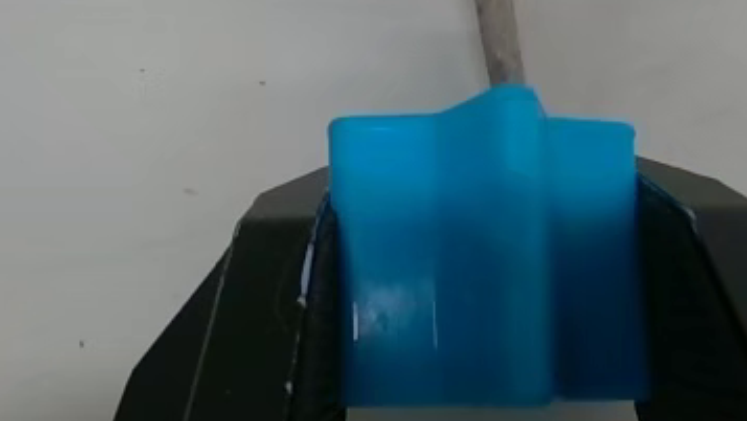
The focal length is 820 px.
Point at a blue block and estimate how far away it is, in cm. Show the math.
Location: (486, 212)
Opposite edges: (478, 96), (496, 405)
Span in pixels = √((496 − 478)² + (405 − 96)²) = 310 px
Real span ≈ 2.9 cm
Depth = focal length × real span / span in pixels = 820 × 2.9 / 310 = 7.7 cm
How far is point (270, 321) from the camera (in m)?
0.065
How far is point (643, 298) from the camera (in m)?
0.079
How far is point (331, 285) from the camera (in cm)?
7.7
